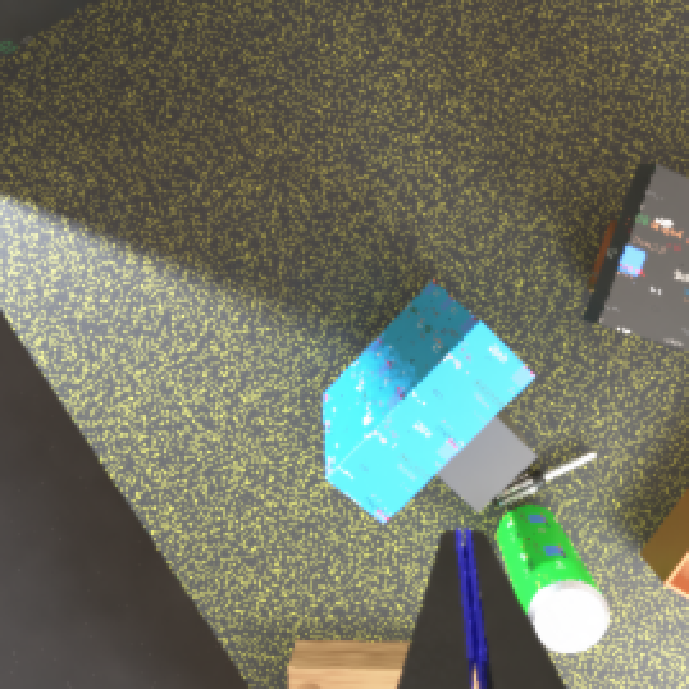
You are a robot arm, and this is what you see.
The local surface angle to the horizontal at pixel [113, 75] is 0 deg.
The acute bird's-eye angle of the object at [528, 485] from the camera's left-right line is 28 deg.
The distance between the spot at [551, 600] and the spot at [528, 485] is 0.124 meters.
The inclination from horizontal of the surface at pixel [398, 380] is 79 deg.
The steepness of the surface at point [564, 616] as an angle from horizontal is 0 deg.
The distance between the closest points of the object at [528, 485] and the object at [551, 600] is 0.008 meters.
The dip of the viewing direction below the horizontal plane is 81 deg.
